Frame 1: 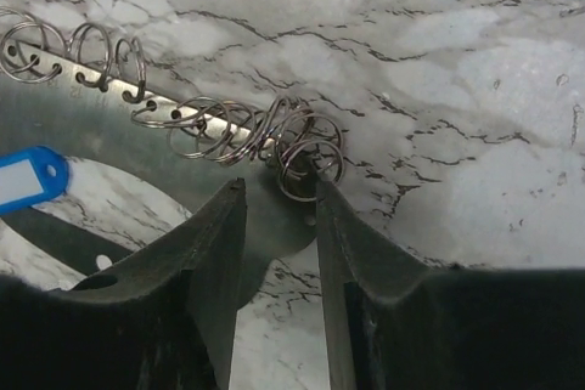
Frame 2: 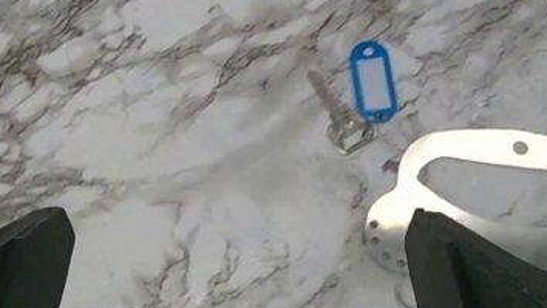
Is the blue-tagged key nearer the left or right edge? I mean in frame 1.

left

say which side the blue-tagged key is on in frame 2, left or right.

right

